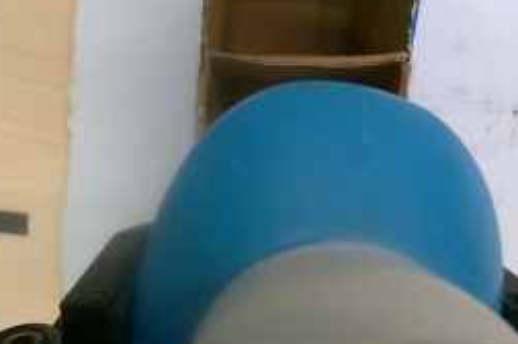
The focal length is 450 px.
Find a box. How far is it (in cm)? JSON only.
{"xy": [291, 29], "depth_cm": 35.7}
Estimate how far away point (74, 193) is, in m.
0.406
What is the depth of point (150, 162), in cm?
39.3
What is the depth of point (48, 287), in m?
0.431
